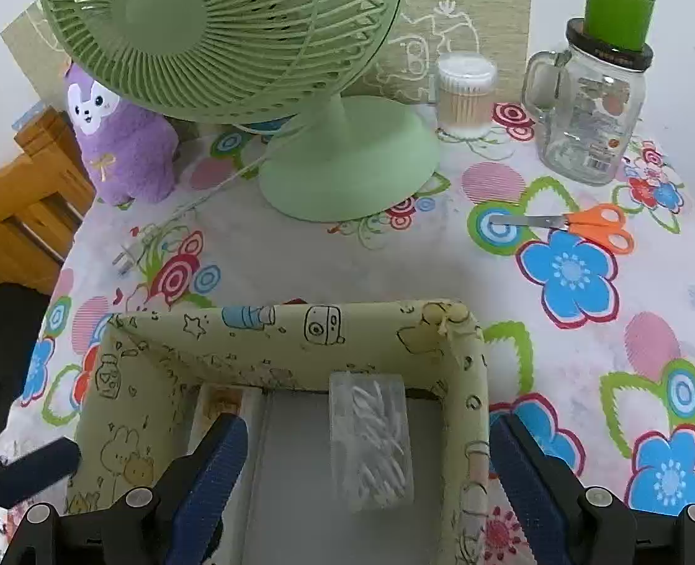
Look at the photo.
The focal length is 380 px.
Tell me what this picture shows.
A black gripper reaches over an open pale yellow cartoon-print box holding a clear container, with a green fan, a purple plush toy, orange-handled scissors, a tub of thin sticks and a glass mug jar on the floral cloth around it.

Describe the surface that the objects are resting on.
They are on a surface covered with a white cloth printed with colourful flowers and circles.

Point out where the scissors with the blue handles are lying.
The scissors have orange handles, not blue, and they lie on the cloth in front of the glass jar.

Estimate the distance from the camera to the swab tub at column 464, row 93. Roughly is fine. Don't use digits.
Thirty centimetres.

